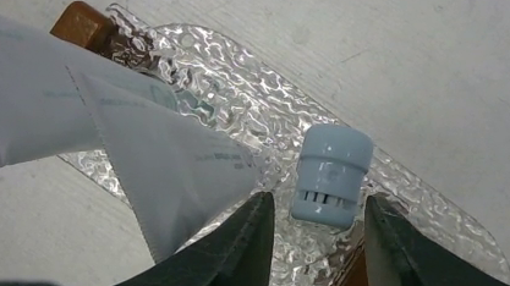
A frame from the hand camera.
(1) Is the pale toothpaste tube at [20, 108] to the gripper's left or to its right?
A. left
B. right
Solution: A
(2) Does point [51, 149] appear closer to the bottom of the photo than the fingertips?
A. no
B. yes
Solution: A
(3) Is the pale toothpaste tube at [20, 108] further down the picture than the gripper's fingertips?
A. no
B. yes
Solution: A
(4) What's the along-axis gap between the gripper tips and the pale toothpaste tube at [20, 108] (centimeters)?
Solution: 1.1 cm.
